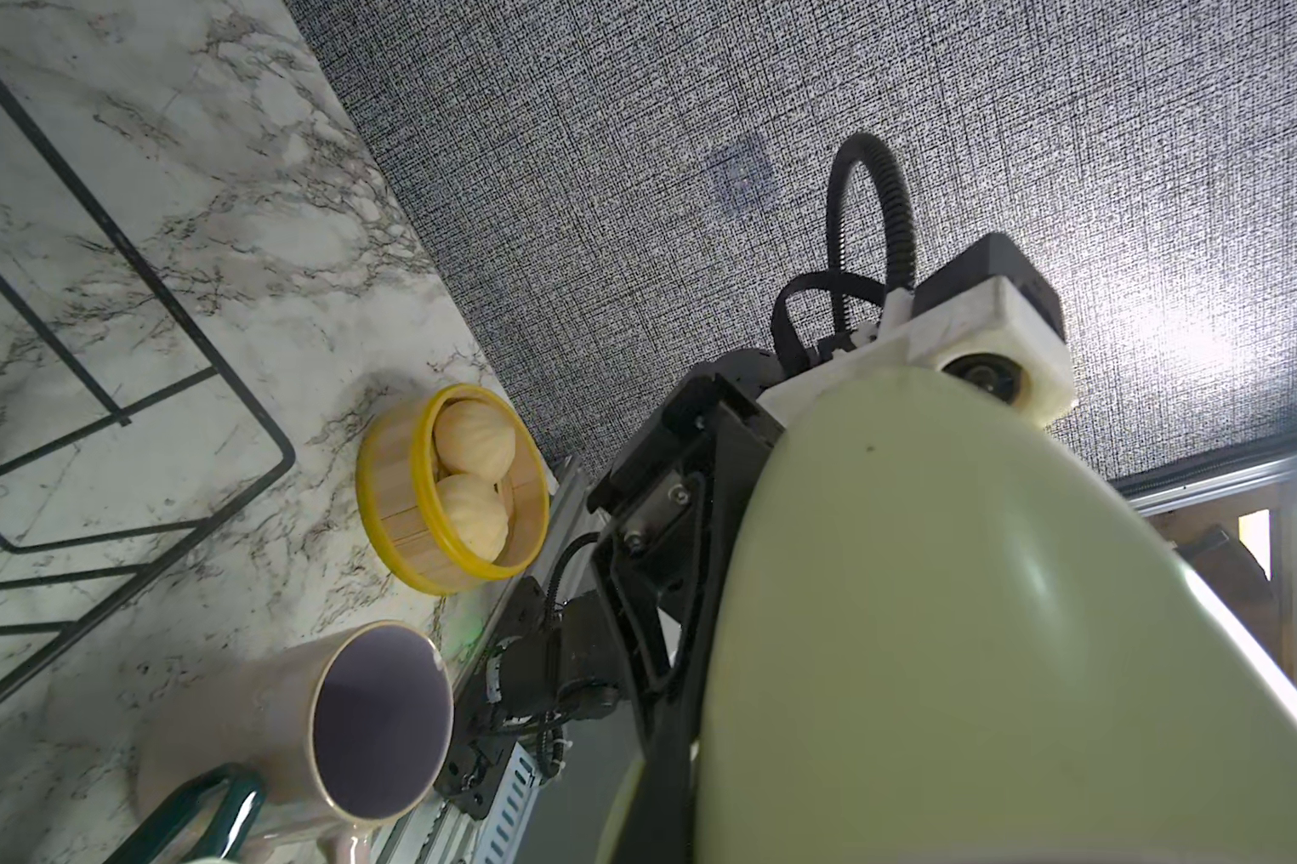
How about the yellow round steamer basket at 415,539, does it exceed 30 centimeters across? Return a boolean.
False
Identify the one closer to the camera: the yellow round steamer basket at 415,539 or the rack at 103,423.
The rack.
